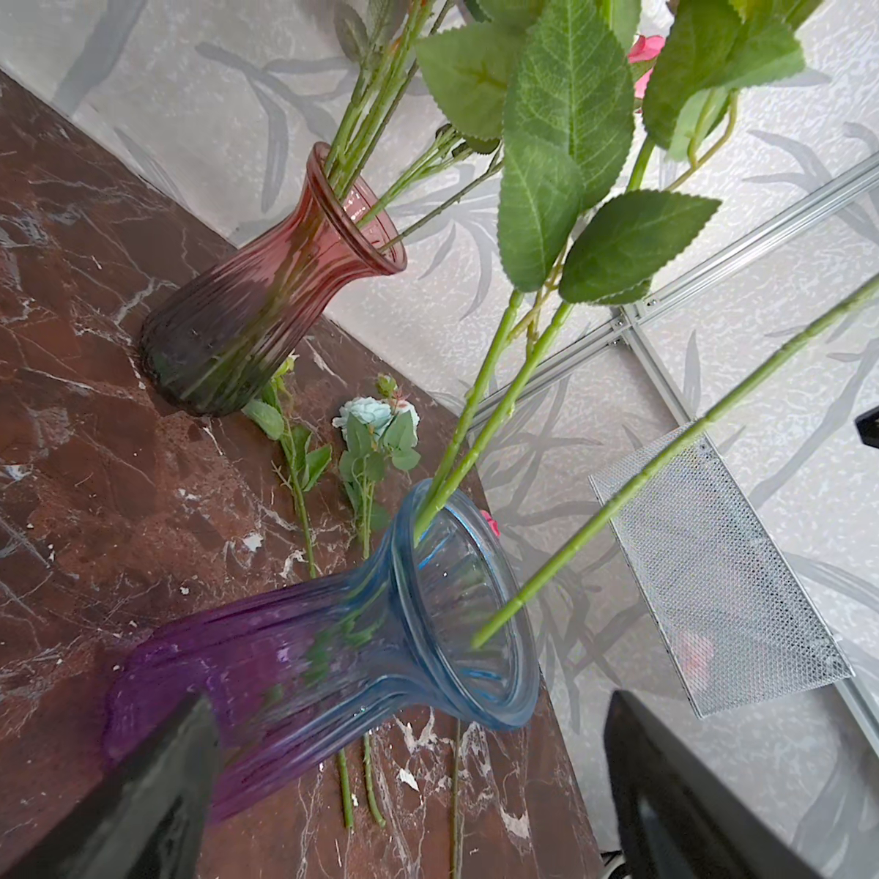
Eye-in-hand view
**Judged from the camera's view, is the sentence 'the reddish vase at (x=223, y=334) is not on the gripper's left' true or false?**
False

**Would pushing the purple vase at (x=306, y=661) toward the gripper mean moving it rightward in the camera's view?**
Yes

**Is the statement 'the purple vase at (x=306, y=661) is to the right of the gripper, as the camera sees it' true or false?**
False

